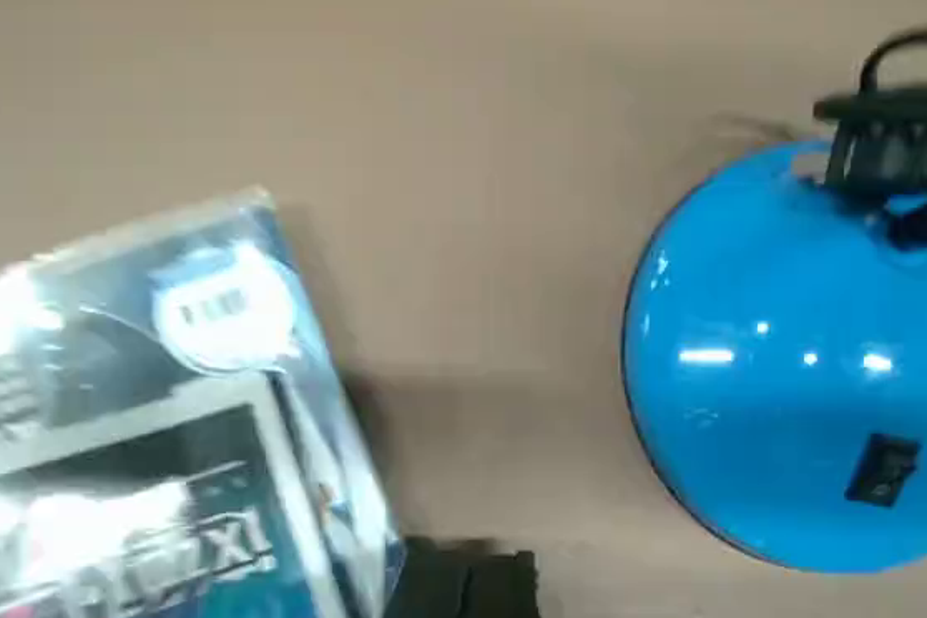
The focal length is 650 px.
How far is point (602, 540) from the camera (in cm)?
19.6
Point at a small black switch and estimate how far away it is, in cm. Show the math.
Position in the image: (881, 470)
Endpoints: (870, 504), (899, 437)
Span in the image = √((899 − 870)² + (504 − 437)²) = 73 px
Physical span ≈ 2.1 cm
Distance from the camera = focal length × physical span ÷ span in the image = 650 × 2.1 ÷ 73 = 18.7 cm
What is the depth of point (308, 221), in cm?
18.9
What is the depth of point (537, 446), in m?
0.195
